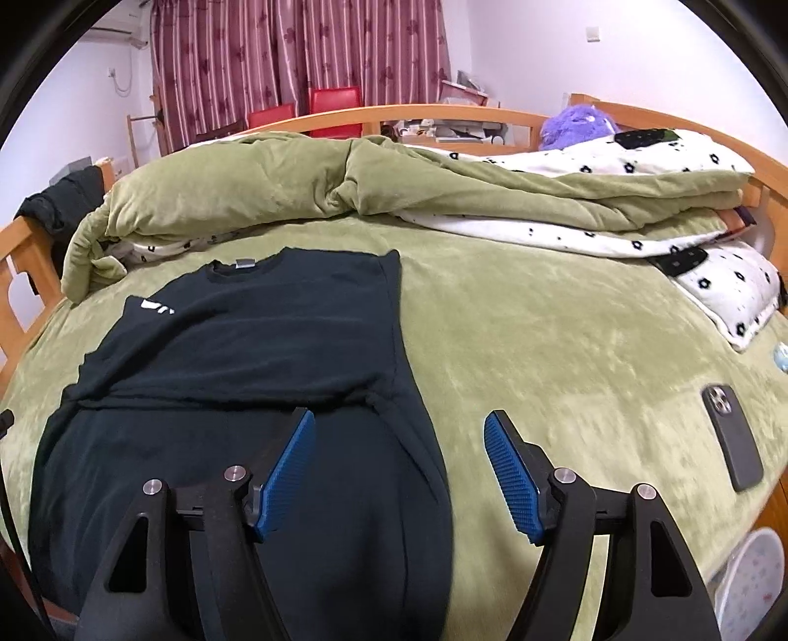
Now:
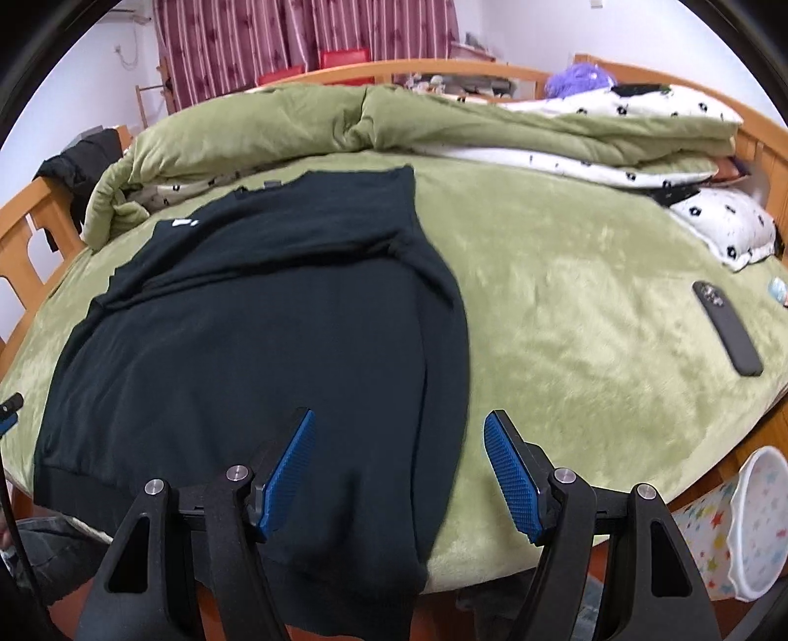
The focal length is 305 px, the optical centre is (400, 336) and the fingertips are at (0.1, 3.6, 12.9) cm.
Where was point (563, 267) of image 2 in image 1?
[567, 412]
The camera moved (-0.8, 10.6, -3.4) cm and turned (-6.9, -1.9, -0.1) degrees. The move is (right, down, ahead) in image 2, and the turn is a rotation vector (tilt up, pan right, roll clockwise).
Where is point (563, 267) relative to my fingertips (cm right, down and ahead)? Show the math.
Match in image 1: (567, 412)
Lens distortion: too large to triangulate
Estimated depth ≈ 26.9 cm
Right of the camera ≈ 16.3 cm
Down from the camera ≈ -6.9 cm
From the fingertips = (right, down, depth) - fingertips = (16.3, -6.9, 26.9) - (0.1, 3.6, 12.9) = (16.2, -10.5, 14.0) cm
Would closing now pinch that exact spot? no
